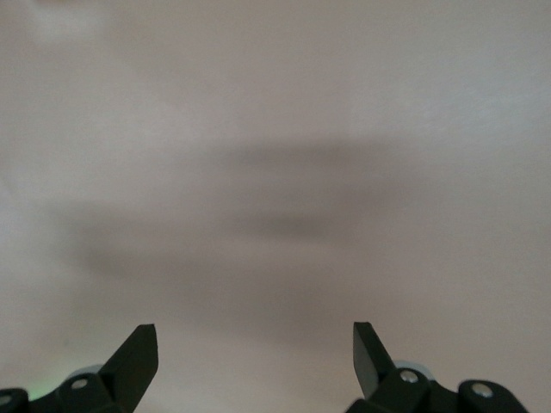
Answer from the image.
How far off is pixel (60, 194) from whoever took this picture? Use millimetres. 613
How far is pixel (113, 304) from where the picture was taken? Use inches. 24.8
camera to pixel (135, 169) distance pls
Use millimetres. 540
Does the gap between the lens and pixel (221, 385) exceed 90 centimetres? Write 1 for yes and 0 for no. 0
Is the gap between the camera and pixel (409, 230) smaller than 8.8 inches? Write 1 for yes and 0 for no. 0
